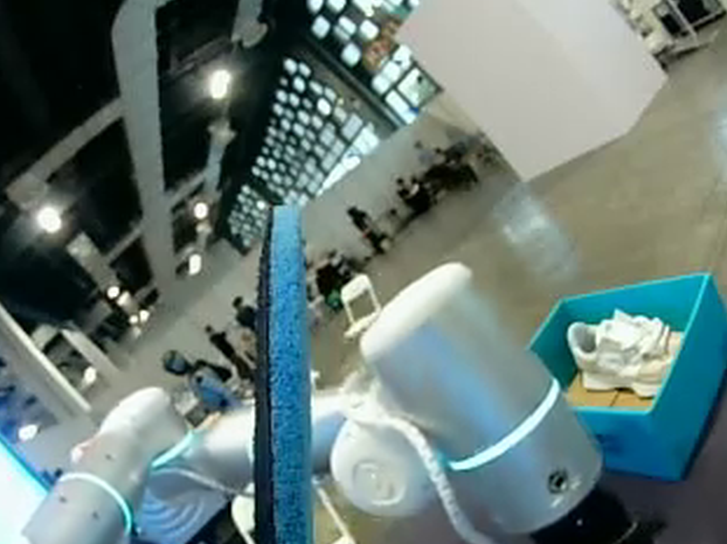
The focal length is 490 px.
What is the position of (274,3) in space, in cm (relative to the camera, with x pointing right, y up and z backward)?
(-129.4, 462.1, -734.6)

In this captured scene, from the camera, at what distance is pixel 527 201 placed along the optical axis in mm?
5737

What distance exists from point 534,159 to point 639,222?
309.8 cm

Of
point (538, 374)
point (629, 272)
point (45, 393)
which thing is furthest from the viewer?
point (45, 393)

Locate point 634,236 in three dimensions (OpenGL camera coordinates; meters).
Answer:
(1.890, 0.337, -3.083)

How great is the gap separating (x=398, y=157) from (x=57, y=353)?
6507 mm

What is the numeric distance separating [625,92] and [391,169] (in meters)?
3.975

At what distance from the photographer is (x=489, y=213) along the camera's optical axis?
21.028ft

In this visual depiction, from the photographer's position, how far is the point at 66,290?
23.751ft

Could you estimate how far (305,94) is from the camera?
8.067 meters

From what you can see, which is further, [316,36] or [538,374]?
[316,36]

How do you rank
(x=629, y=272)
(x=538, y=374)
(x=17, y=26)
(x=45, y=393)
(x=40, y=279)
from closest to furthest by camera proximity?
1. (x=538, y=374)
2. (x=629, y=272)
3. (x=17, y=26)
4. (x=45, y=393)
5. (x=40, y=279)

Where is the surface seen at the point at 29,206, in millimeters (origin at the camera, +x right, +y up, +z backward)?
(-4701, 1208, -5909)

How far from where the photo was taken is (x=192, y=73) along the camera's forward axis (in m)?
7.003

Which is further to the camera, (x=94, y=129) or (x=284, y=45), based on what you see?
(x=284, y=45)

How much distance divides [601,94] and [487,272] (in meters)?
2.737

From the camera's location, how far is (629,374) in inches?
29.40

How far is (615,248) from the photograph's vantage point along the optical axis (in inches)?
124.17

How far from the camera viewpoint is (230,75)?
25.126ft

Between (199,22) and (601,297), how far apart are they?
708.4cm

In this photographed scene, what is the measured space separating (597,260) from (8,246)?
7.454 m

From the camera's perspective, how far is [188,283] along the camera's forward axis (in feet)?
25.114

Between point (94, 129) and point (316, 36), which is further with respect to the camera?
point (316, 36)
